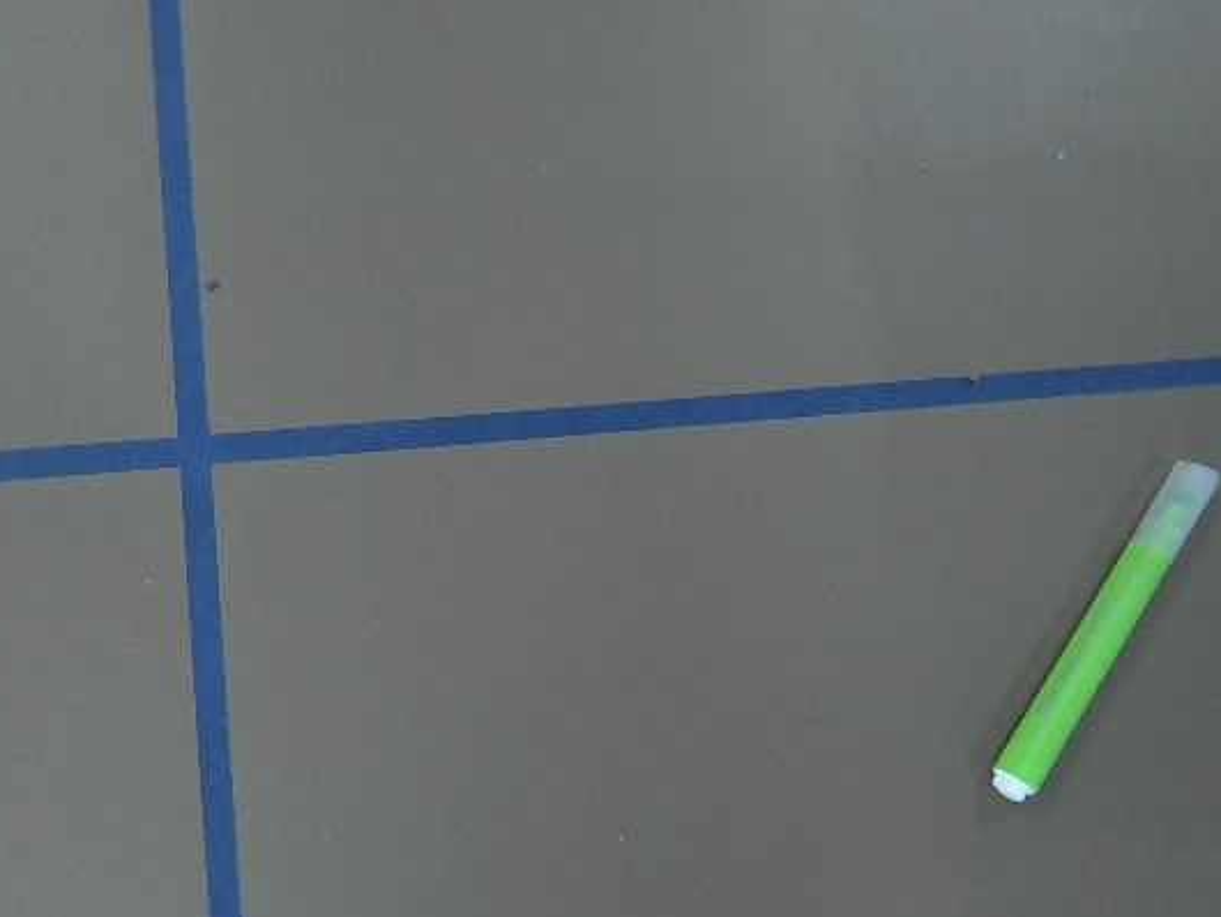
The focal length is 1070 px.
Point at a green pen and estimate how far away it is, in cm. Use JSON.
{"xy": [1049, 722], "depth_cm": 36.2}
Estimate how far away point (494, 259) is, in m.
0.371
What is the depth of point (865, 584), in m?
0.373
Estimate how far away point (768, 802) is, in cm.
36.5
